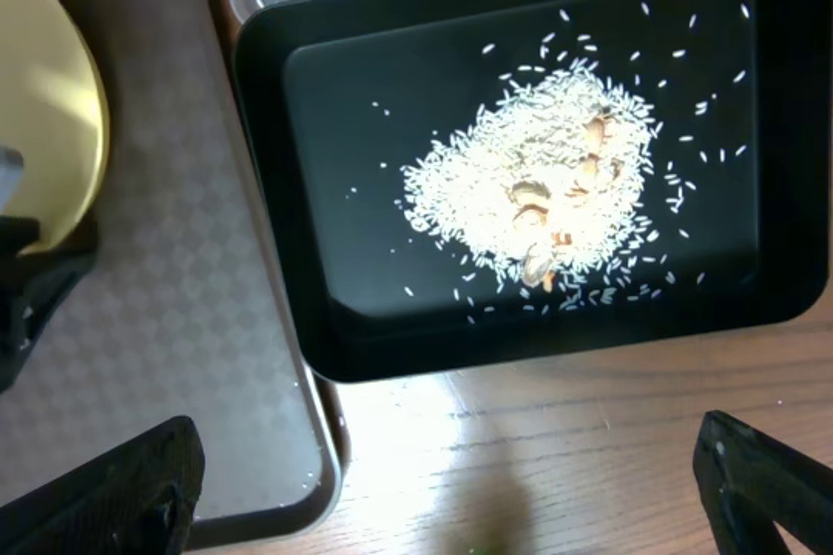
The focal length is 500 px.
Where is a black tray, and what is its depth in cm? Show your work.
Position in the image: (784, 184)
Edge pixels: (259, 191), (829, 191)
Apparent size = 829 - 259 = 570 px
True size ≈ 28.5 cm
Depth = focal length × true size / apparent size = 500 × 28.5 / 570 = 25.0 cm
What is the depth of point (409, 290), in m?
0.295
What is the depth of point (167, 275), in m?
0.295
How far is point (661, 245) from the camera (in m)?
0.287
